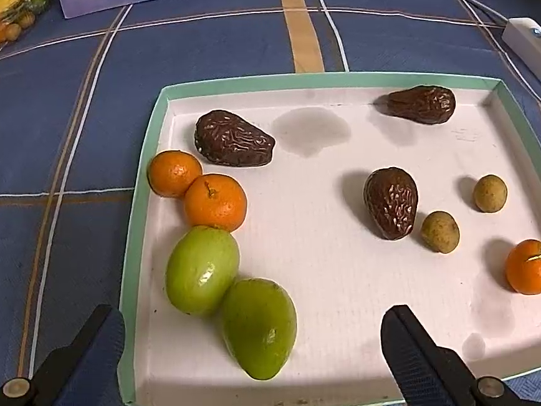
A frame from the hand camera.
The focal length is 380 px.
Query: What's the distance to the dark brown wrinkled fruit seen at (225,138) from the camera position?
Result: 25.1 cm
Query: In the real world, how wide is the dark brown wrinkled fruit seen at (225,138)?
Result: 3.5 cm
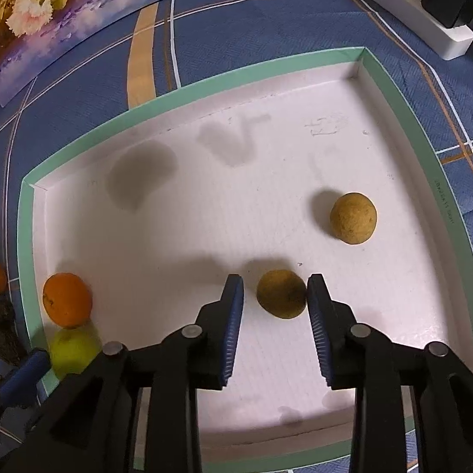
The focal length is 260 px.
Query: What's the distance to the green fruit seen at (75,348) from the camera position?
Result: 11.1 cm
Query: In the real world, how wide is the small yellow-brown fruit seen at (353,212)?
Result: 2.5 cm
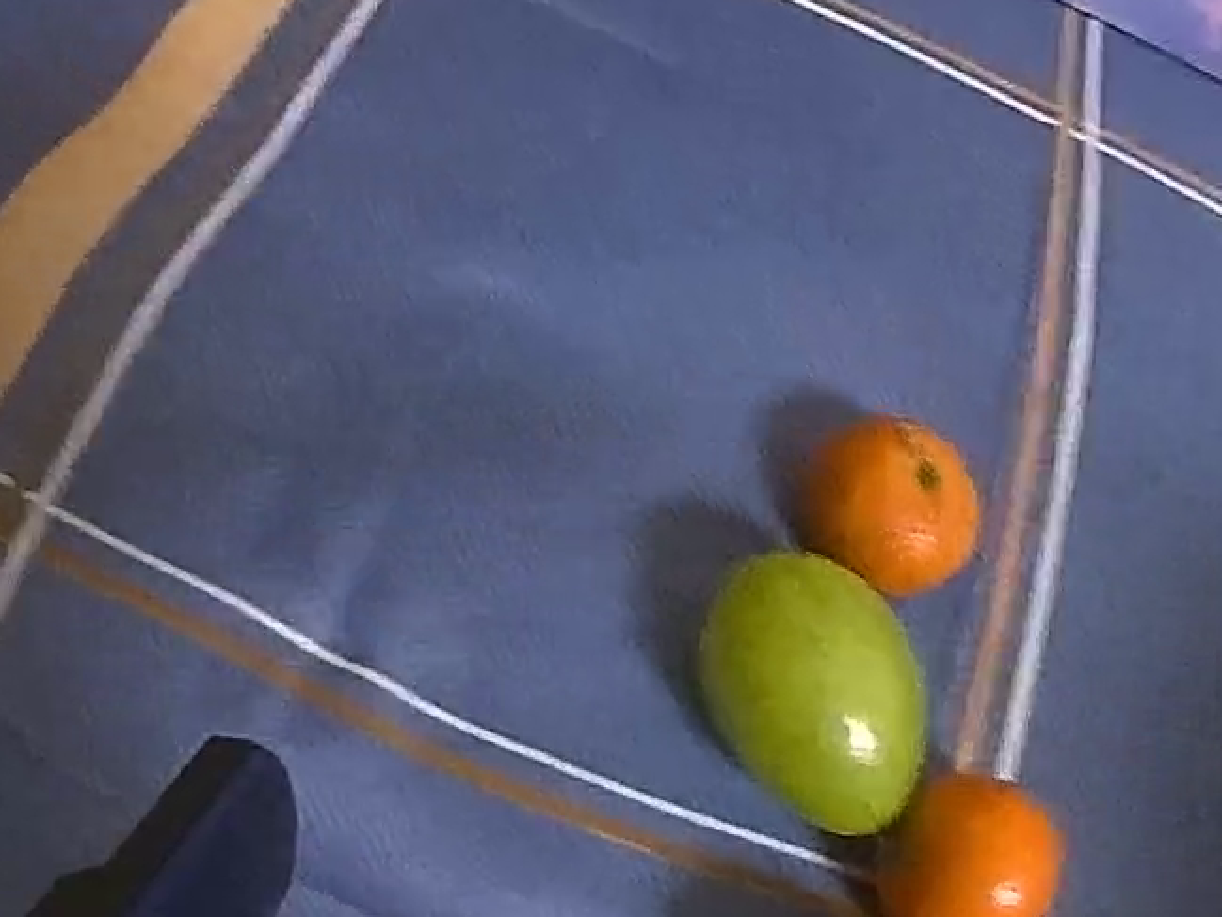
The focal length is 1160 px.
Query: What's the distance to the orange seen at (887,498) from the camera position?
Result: 22.4 cm
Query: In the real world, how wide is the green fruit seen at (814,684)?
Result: 4.9 cm
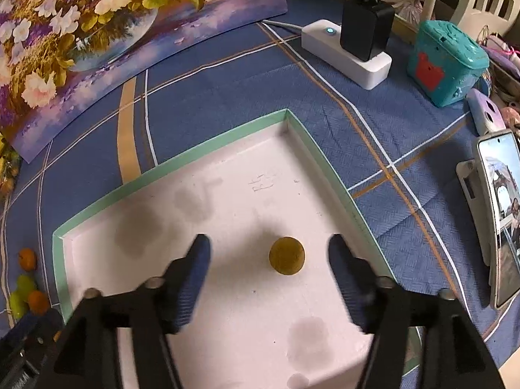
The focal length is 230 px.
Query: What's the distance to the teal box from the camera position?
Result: 15.8 cm
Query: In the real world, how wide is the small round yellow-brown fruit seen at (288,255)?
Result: 2.4 cm
